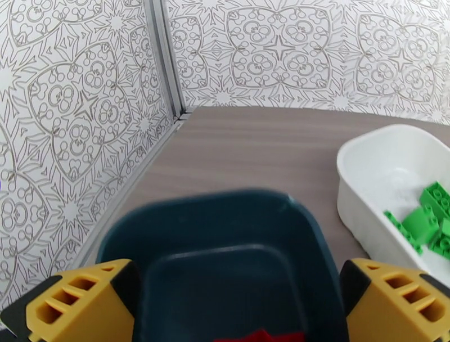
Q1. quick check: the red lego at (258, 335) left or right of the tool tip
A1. right

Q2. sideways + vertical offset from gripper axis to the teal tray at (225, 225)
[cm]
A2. left: 0.7, then down: 5.4

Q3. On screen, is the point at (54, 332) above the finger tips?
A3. no

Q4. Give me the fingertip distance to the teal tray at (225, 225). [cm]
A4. 11.2

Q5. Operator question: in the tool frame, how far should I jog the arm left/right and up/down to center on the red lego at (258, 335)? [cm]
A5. right: 1.6, then down: 8.4

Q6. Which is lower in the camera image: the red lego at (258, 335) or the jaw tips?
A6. the red lego at (258, 335)

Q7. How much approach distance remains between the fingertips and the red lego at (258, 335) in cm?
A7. 0.6

